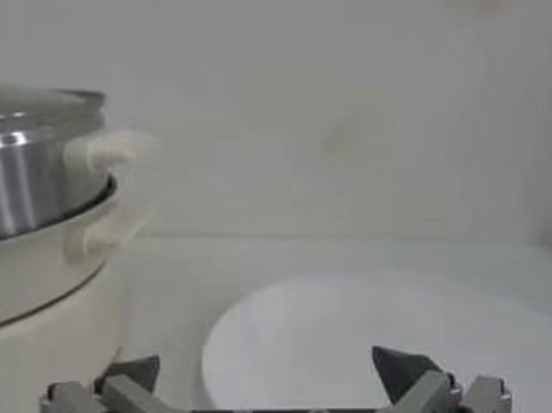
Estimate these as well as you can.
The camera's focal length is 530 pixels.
depth at pixel (x=502, y=0)	671 mm
depth at pixel (x=276, y=407)	378 mm
depth at pixel (x=337, y=164)	723 mm
depth at pixel (x=321, y=238)	744 mm
depth at pixel (x=240, y=237)	746 mm
depth at pixel (x=391, y=288)	563 mm
